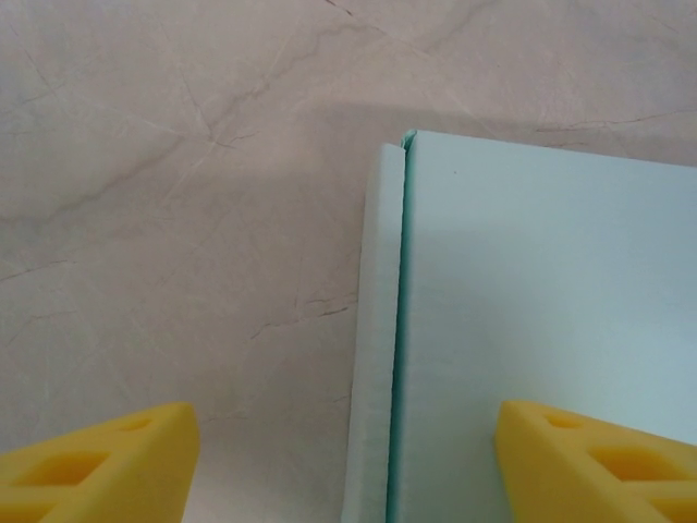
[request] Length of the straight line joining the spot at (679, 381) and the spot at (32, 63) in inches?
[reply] 8.3 in
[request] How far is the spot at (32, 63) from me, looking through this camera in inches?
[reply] 5.5 in
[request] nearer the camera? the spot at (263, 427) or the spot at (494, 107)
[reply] the spot at (263, 427)
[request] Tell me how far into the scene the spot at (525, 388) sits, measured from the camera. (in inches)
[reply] 3.8 in
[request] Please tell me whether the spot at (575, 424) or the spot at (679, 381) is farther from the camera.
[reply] the spot at (679, 381)
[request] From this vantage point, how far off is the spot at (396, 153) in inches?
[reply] 4.2 in
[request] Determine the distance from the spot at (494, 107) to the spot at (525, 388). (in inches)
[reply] 4.3 in
